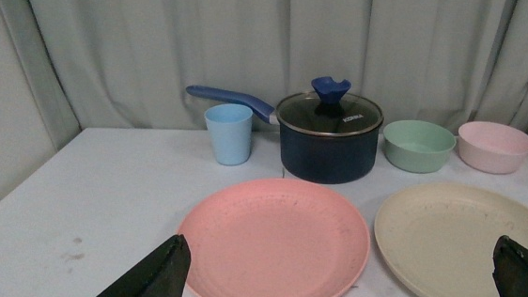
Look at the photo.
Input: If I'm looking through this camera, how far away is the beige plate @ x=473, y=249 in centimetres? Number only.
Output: 45.5
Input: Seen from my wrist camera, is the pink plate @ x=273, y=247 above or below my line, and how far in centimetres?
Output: 25.1 down
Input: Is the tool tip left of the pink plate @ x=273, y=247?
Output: no
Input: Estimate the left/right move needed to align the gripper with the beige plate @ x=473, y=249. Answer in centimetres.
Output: 20.4 to the right
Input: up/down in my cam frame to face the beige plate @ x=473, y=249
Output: down
